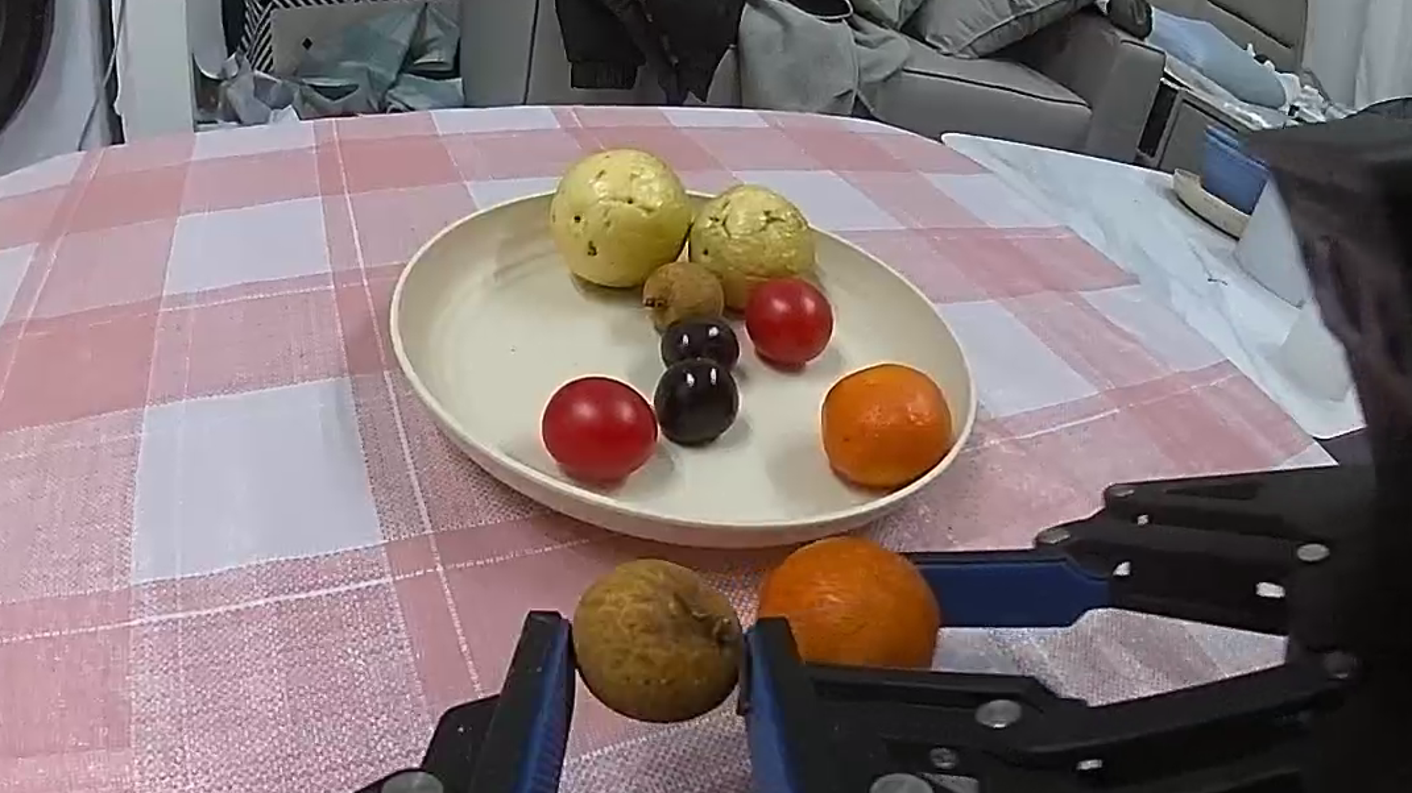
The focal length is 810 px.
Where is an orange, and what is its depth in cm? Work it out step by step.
Pixel: (858, 603)
Edge pixels: (761, 595), (937, 607)
Size in the image = √((937 - 761)² + (607 - 595)²) = 176 px
Physical size ≈ 3.9 cm
Distance = focal length · physical size / size in the image = 810 · 3.9 / 176 = 17.9 cm
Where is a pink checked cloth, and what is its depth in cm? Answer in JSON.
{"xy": [119, 538], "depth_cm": 18.9}
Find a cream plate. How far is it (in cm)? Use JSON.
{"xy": [492, 324], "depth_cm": 28.5}
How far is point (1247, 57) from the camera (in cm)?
179.8
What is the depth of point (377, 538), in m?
0.208
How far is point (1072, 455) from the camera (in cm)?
28.7
